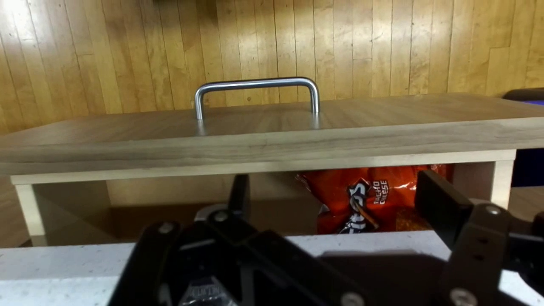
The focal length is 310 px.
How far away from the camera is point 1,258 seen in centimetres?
20.6

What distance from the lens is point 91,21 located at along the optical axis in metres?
0.959

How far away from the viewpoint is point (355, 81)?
0.971m

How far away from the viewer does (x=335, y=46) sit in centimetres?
94.7

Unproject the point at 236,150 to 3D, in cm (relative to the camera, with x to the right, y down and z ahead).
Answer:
(-2.5, 0.1, 20.5)

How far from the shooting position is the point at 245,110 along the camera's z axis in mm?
307

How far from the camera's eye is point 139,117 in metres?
0.309

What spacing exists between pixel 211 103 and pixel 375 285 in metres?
0.974

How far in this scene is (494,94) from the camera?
96.6 centimetres

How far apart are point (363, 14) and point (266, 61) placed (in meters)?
0.319

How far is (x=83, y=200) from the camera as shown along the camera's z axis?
0.962 feet

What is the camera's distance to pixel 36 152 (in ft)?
0.693

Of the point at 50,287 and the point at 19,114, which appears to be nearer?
the point at 50,287

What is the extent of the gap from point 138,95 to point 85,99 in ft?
0.591

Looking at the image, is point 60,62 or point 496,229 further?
point 60,62

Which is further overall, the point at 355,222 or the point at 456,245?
the point at 355,222

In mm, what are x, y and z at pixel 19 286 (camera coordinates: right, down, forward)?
(-150, 80, 182)

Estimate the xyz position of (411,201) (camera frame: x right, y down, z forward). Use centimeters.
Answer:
(11.5, 4.4, 26.3)

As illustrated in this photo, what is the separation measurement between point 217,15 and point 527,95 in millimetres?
938

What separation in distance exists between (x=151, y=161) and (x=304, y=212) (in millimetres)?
174

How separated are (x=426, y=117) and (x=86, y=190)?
1.002 ft

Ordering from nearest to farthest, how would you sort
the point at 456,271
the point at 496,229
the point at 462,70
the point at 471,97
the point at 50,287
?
the point at 456,271 < the point at 496,229 < the point at 50,287 < the point at 471,97 < the point at 462,70

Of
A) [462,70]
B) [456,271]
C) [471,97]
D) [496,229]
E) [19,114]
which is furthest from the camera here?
[19,114]
